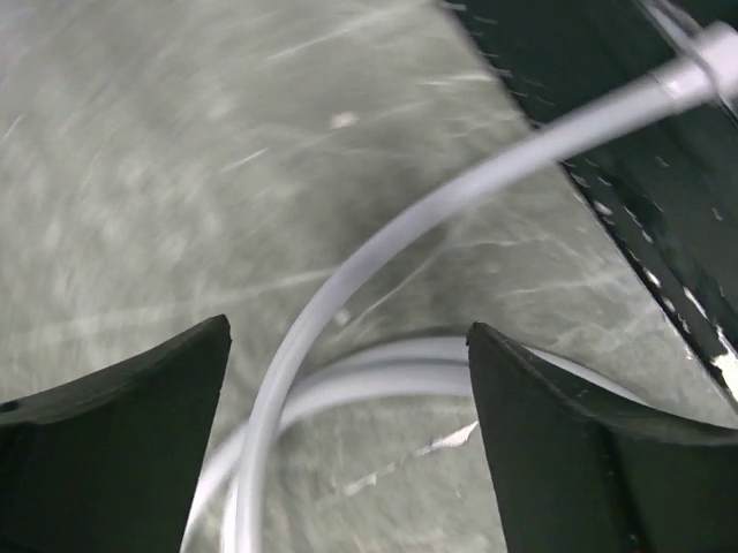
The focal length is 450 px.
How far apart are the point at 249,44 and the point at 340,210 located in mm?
114

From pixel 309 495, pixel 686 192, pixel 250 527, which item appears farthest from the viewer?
pixel 309 495

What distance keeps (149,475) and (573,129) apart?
0.681ft

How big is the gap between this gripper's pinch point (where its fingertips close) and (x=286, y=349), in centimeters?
9.1

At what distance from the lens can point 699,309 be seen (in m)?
0.20

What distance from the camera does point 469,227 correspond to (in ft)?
0.74

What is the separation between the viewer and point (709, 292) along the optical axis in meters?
0.19

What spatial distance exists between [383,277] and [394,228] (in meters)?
0.03

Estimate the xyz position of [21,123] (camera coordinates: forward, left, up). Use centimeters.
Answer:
(32.9, 25.5, 11.5)

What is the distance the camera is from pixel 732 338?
19.2 cm

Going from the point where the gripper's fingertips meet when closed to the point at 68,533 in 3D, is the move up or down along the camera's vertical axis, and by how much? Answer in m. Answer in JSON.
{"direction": "down", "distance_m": 0.024}

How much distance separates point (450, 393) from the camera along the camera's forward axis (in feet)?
0.77

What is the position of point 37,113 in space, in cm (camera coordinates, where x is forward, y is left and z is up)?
(32.3, 23.9, 12.0)

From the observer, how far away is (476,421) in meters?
0.23

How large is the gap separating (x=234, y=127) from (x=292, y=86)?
43 millimetres

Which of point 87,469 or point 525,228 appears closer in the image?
point 87,469

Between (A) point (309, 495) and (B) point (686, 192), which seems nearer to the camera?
(B) point (686, 192)

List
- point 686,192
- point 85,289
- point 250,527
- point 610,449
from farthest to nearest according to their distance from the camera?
point 85,289 > point 250,527 > point 686,192 > point 610,449

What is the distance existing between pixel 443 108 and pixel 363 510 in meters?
0.22

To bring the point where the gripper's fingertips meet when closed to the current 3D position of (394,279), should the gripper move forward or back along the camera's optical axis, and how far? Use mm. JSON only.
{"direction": "forward", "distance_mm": 92}

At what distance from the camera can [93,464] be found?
0.07 meters

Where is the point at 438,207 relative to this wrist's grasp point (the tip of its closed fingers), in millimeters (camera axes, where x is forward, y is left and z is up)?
(81, -42, 54)

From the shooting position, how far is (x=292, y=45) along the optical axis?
0.25 metres

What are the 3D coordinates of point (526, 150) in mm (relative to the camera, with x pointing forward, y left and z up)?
(215, -76, 62)

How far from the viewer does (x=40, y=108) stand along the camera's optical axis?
0.32 meters

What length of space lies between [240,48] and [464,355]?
0.22 metres

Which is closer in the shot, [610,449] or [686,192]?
[610,449]
